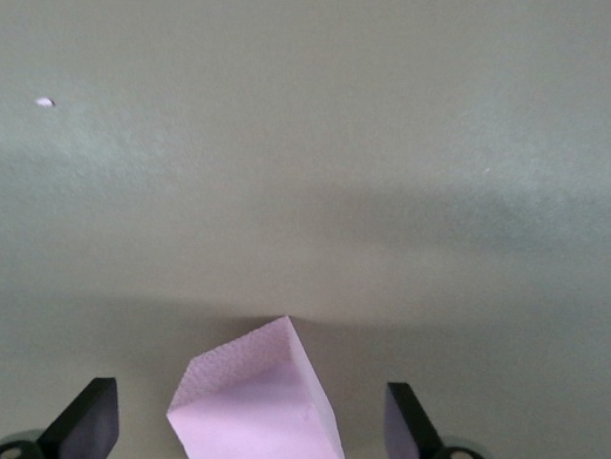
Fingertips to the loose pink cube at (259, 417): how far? 0.032 meters
